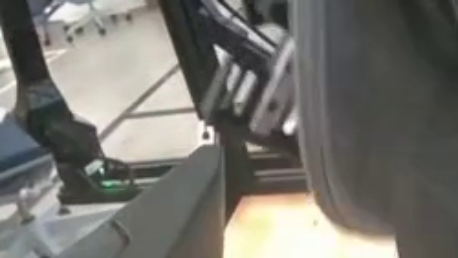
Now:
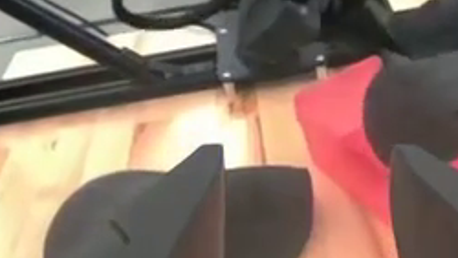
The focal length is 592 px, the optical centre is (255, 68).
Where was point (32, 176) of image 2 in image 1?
[293, 253]
